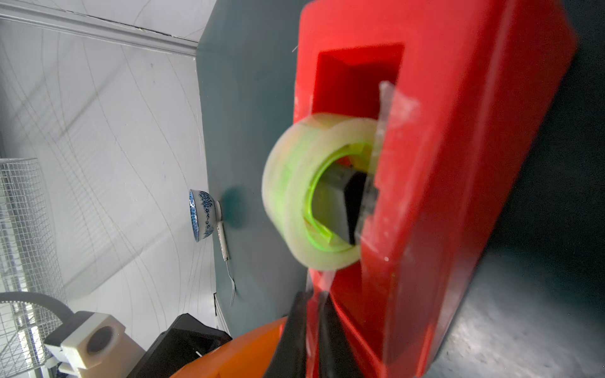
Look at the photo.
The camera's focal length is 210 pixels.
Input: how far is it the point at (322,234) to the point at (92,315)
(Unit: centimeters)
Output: 27.5
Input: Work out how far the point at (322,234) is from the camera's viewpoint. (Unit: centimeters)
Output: 7.1
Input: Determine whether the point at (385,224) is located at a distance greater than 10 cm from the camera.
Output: no
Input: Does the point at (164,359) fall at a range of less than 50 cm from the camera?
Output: yes
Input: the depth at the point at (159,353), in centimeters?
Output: 23.6
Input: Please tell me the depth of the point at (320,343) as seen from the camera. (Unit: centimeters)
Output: 6.9
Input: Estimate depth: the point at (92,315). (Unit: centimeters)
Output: 20.5
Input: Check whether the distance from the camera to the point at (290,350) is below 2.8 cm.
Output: no
